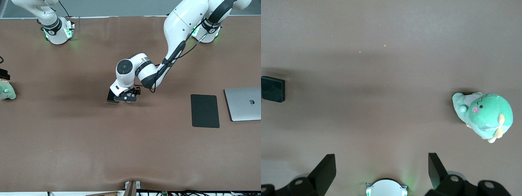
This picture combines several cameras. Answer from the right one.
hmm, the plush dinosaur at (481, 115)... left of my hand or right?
Right
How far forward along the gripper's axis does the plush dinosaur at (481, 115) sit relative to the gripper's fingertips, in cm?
~23.8 cm
